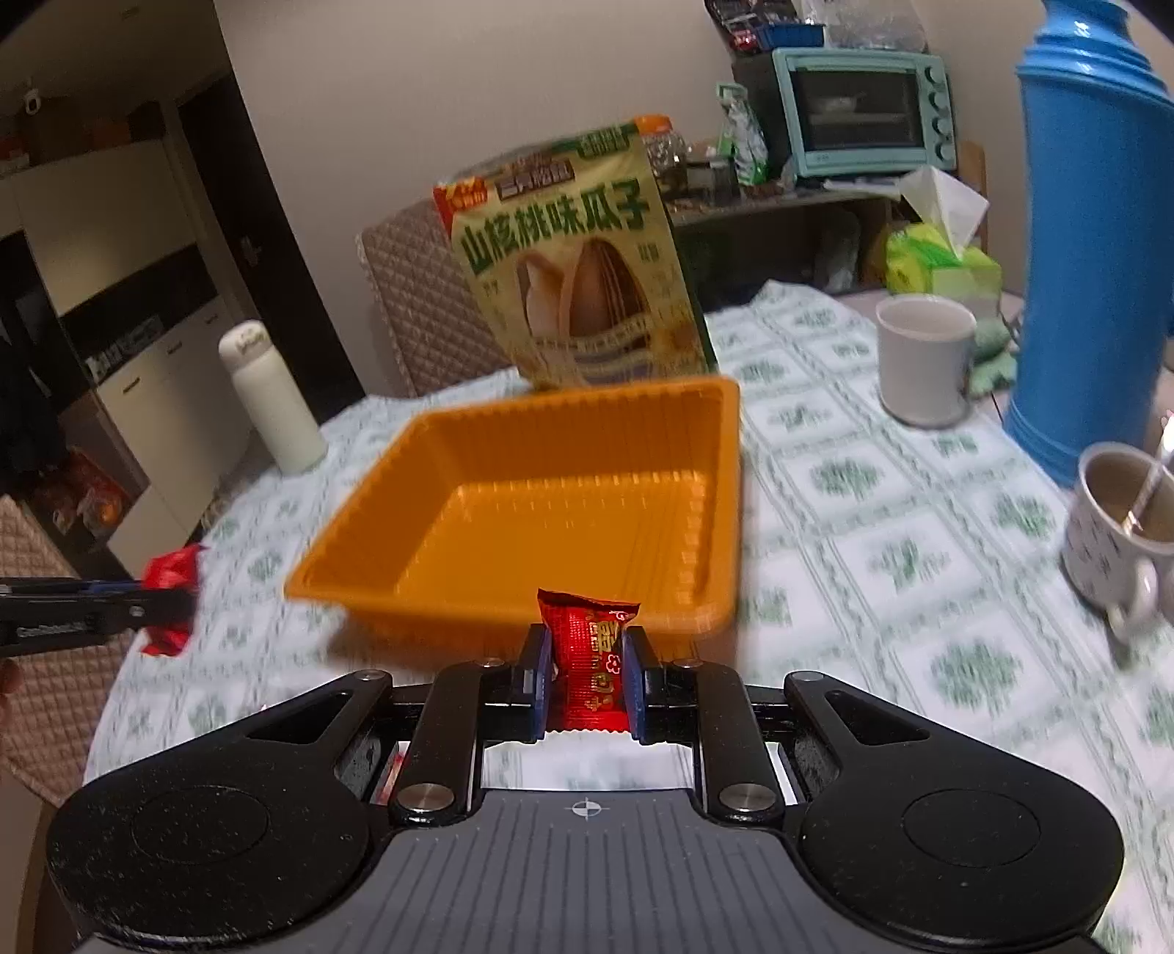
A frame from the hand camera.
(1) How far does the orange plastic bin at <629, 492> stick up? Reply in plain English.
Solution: I'd say 6.7 centimeters.
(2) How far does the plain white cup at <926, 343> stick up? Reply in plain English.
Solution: I'd say 8.3 centimeters.
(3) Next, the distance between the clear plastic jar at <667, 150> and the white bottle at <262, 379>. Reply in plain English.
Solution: It comes to 95.2 centimeters.
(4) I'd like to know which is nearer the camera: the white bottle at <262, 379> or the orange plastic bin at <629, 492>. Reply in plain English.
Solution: Pretty sure it's the orange plastic bin.
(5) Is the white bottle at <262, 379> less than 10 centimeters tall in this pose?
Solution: No
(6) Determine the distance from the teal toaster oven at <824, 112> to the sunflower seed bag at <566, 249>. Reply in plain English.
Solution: Roughly 93.2 centimeters in a straight line.
